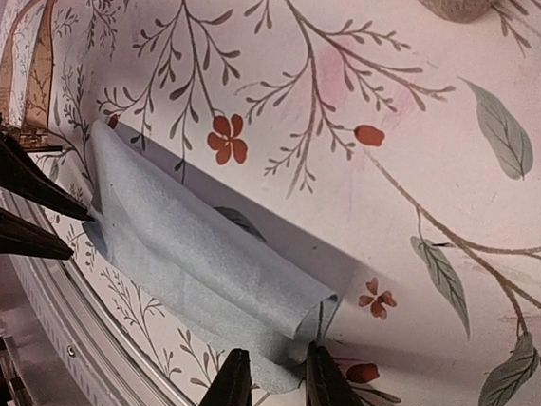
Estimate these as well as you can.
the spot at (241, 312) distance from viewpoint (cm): 10.7
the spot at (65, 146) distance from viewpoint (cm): 18.4
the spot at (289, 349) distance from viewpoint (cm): 9.9
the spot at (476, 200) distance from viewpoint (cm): 6.8
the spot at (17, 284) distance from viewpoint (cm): 29.9
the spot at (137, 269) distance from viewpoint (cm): 13.9
